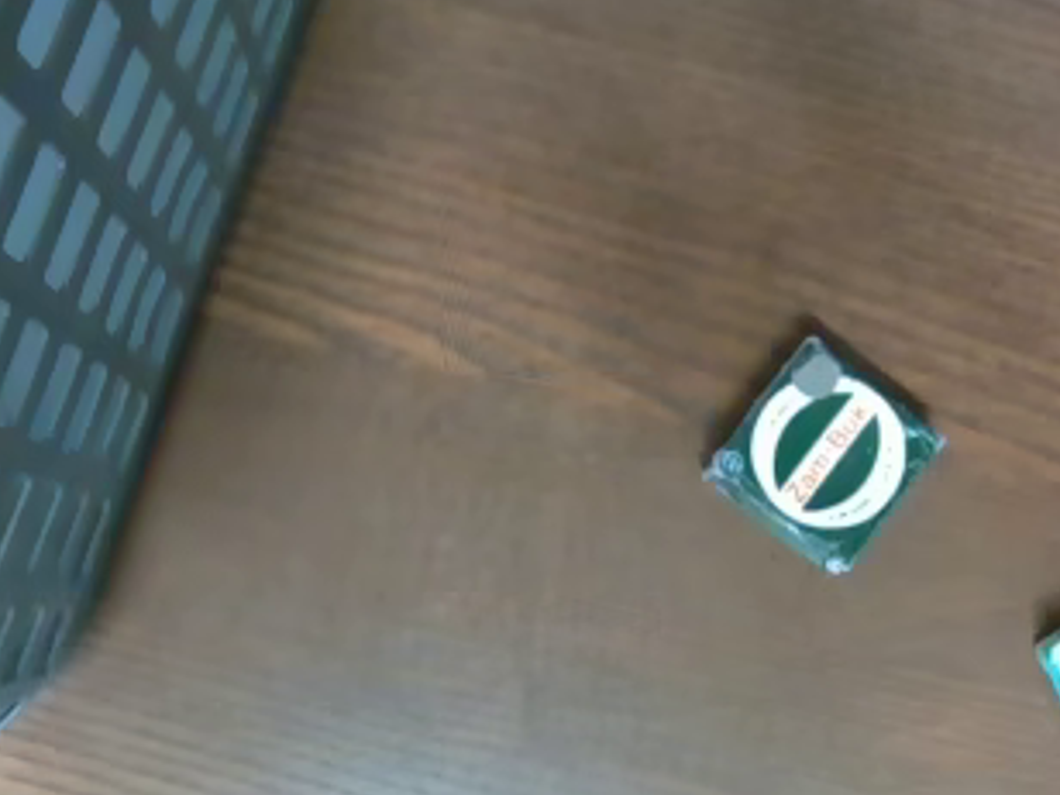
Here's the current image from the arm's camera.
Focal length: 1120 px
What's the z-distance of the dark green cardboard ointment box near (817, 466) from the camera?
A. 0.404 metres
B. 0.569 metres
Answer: A
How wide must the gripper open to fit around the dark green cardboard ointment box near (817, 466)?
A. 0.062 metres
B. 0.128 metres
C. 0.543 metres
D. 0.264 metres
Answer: A
